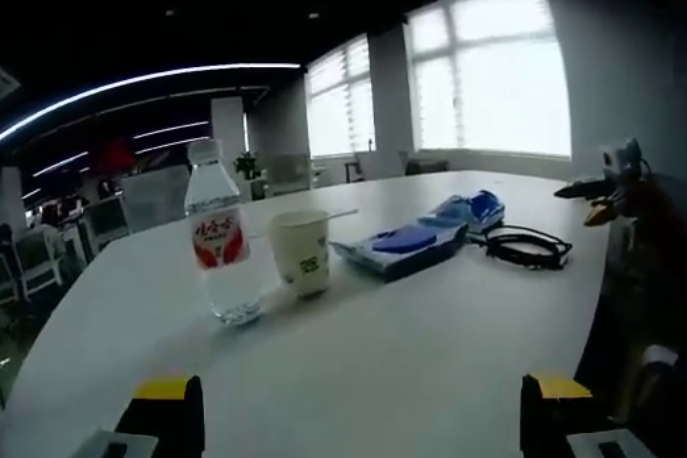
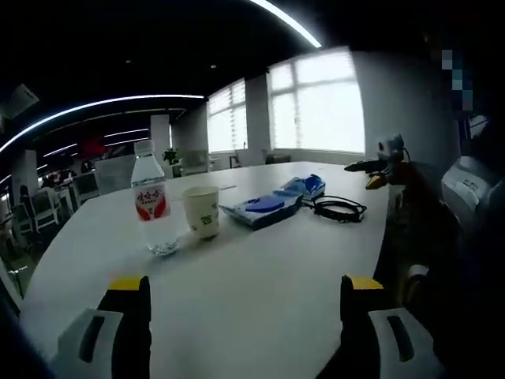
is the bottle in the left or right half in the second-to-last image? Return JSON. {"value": "left"}
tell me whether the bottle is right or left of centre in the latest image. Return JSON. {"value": "left"}
